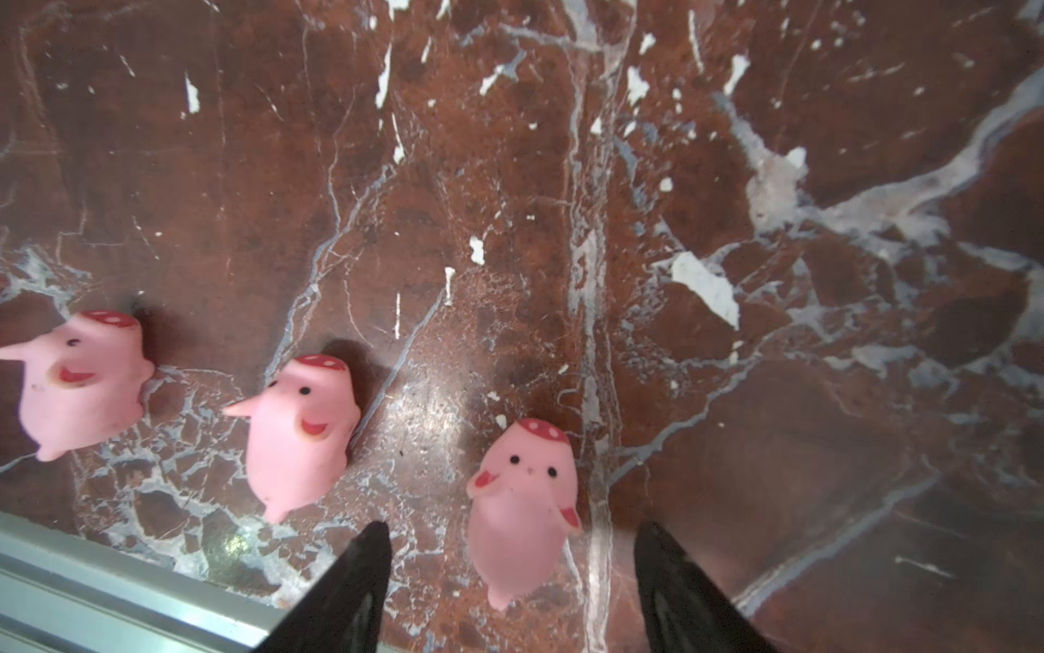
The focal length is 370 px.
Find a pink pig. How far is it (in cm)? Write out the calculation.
Pixel: (523, 520)
Endpoints: (470, 517), (575, 510)
Size in pixels = √((575 - 470)² + (517 - 510)²) = 105 px
Real size ≈ 3.1 cm
Distance from the camera = focal length · real size / size in pixels = 370 · 3.1 / 105 = 10.9 cm
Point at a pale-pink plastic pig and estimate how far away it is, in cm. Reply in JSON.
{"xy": [88, 368], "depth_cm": 12.7}
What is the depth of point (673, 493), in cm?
12.3
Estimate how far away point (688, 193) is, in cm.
11.3
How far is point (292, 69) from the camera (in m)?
0.128
